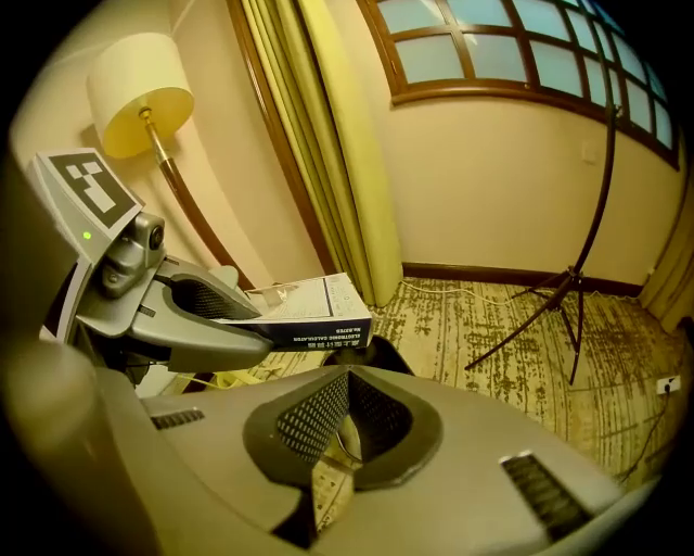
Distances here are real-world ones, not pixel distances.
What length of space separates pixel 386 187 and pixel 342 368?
71.7 cm

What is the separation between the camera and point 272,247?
93.8cm

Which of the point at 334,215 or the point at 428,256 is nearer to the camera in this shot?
the point at 334,215

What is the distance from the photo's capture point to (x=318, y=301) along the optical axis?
166mm

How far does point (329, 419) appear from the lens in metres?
0.079

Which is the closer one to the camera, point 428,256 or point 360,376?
point 360,376

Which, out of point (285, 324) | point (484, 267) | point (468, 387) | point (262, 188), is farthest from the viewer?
point (484, 267)

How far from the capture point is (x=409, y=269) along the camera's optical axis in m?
0.969

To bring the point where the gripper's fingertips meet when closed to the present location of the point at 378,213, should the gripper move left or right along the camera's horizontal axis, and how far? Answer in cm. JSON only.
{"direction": "right", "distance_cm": 12.7}

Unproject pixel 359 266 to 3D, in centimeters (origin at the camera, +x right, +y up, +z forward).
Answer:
(5.1, 6.4, 76.0)

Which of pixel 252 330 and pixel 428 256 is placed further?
pixel 428 256

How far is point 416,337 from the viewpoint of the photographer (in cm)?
69.5

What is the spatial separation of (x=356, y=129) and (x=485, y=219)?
675 mm

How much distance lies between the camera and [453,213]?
2.176 ft

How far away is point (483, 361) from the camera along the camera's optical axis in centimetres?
51.1

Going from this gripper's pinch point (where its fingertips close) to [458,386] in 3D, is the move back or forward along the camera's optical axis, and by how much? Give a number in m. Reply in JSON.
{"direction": "forward", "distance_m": 0.376}

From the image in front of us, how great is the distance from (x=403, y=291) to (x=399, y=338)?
30.4 centimetres

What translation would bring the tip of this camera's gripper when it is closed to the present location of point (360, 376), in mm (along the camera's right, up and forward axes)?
(14, -4, -17)

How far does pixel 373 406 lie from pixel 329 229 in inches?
29.21

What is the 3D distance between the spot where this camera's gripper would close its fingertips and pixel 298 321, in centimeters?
4.2

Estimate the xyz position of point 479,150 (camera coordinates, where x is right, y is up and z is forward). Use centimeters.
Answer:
(52.3, 51.8, 44.1)

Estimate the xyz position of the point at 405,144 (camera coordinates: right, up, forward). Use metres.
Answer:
(0.239, 0.573, 0.556)

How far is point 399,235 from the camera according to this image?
0.861 metres

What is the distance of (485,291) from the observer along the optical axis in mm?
743

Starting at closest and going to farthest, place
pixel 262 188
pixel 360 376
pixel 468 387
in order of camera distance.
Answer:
pixel 360 376
pixel 468 387
pixel 262 188

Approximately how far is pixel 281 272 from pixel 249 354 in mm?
1056

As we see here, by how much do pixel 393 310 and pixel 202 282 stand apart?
32.86 inches
